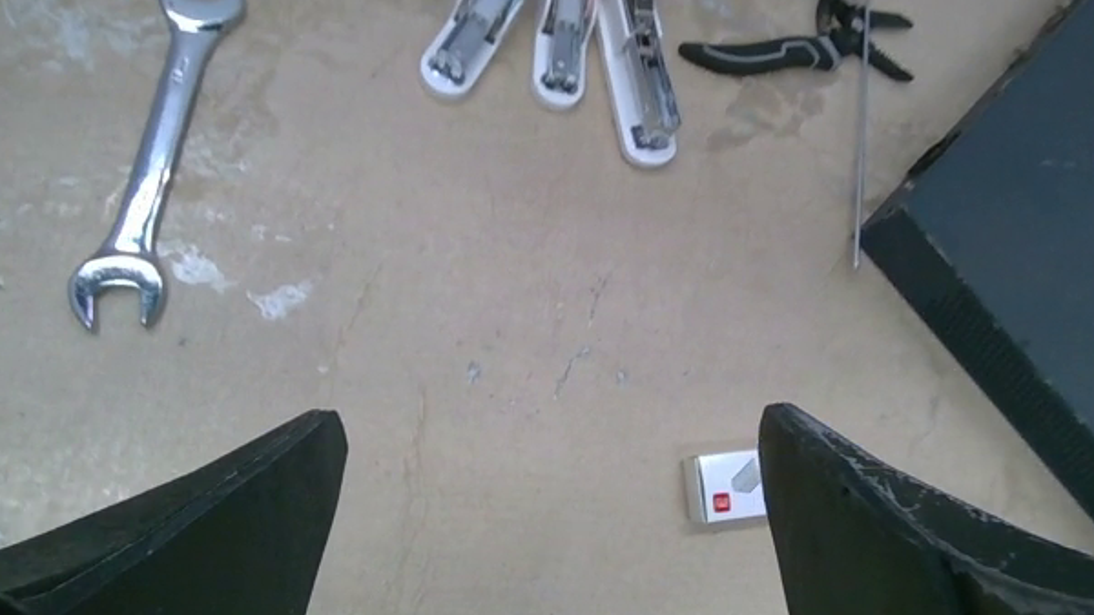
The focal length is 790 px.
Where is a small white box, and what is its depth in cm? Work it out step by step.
Pixel: (724, 482)
Endpoints: (720, 452), (728, 521)
Apparent size = sqrt((728 - 720)^2 + (521 - 452)^2) = 69 px
Real size: about 3.1 cm
Distance from the camera = focal length * real size / apparent size = 790 * 3.1 / 69 = 35.5 cm
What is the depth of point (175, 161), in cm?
33.2
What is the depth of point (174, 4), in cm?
34.7
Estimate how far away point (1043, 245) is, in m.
0.436
